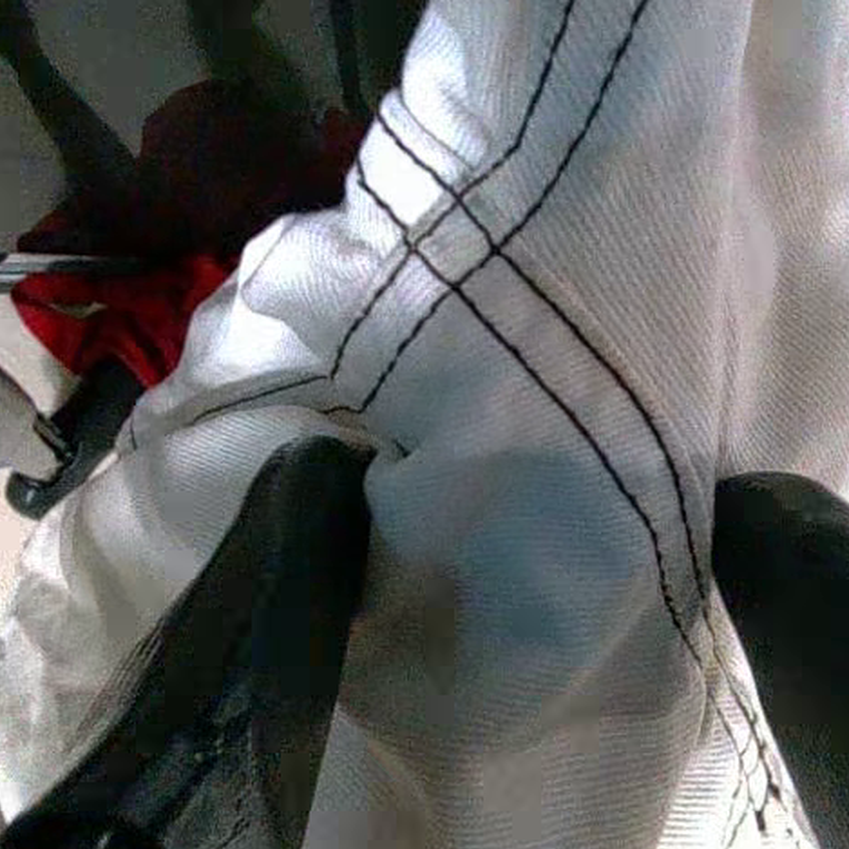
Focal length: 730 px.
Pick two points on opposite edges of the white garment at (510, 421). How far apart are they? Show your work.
Actual span ≈ 11.8 cm
Opposite edges: (175, 372), (848, 472)
Apparent span = √((848 − 175)² + (472 − 372)²) = 680 px
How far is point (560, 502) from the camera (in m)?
0.080
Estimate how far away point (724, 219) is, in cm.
8.1
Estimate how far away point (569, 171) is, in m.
0.076
